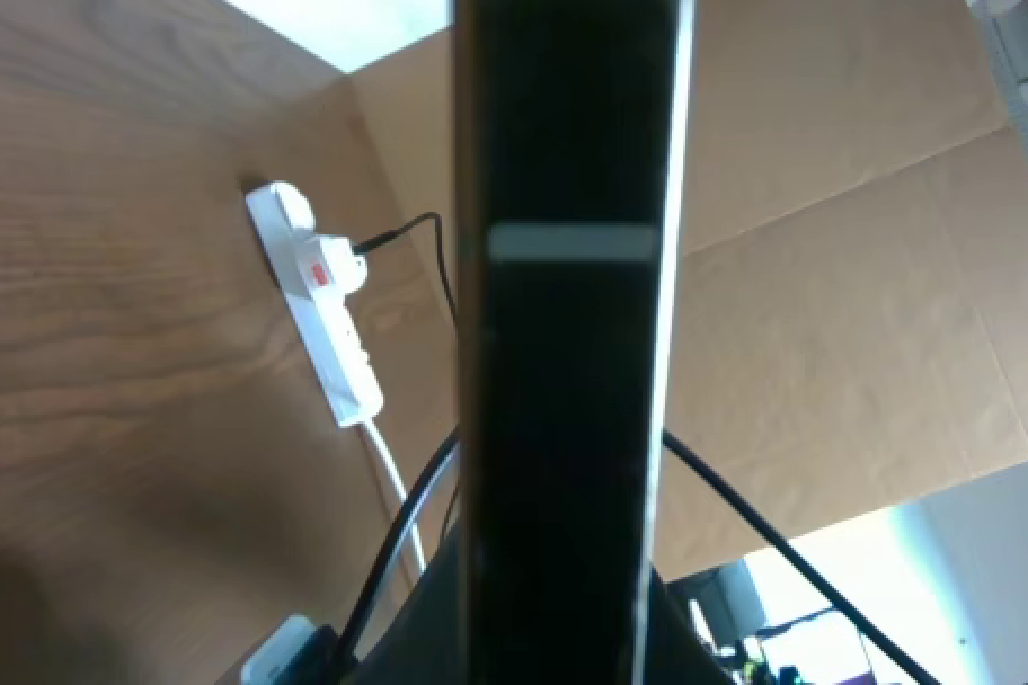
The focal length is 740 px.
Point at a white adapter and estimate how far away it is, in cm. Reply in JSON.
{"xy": [321, 271], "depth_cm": 56.9}
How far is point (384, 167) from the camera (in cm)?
101.5
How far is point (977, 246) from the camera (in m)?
0.91
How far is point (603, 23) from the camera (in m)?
0.04
